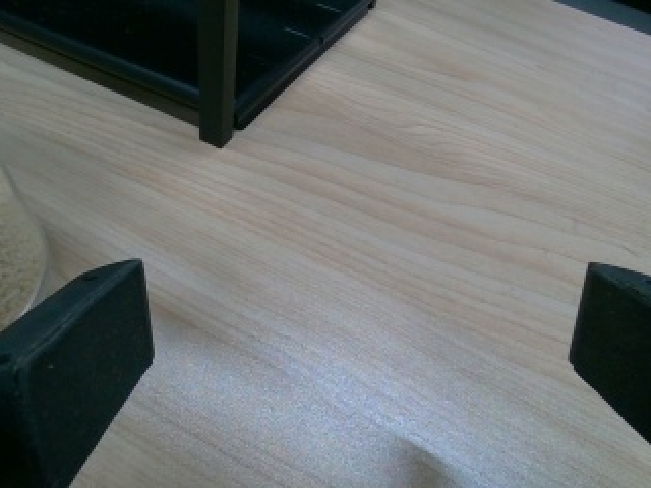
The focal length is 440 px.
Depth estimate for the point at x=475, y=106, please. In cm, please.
23.1
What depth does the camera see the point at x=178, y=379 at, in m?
0.105
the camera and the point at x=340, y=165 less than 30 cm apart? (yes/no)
yes
